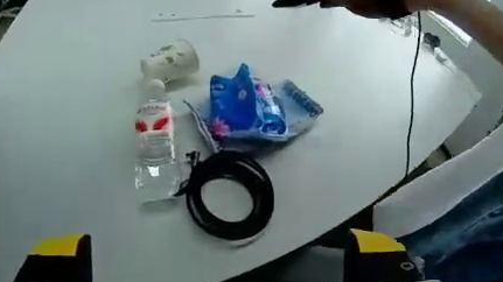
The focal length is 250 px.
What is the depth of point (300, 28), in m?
0.670
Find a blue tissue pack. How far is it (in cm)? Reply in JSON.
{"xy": [247, 113], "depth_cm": 34.9}
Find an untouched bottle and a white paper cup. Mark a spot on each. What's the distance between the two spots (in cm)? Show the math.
Untouched bottle: at (156, 168), depth: about 26.6 cm
White paper cup: at (175, 61), depth: about 38.0 cm
Difference across the image: about 15.2 cm
Depth difference = 38.0 - 26.6 = 11.4 cm
Distance = sqrt(difference across the image^2 + depth difference^2) = sqrt(15.2^2 + 11.4^2) = 19.0 cm
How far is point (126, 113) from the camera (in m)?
0.360
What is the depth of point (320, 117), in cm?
42.1
